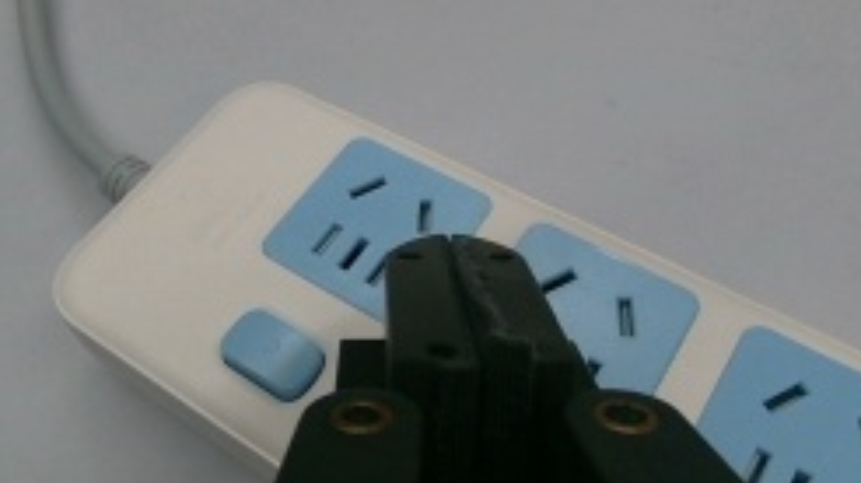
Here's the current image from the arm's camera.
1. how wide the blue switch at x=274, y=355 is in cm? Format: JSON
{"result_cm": 1.2}
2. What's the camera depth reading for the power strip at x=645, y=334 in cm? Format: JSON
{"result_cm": 13.1}
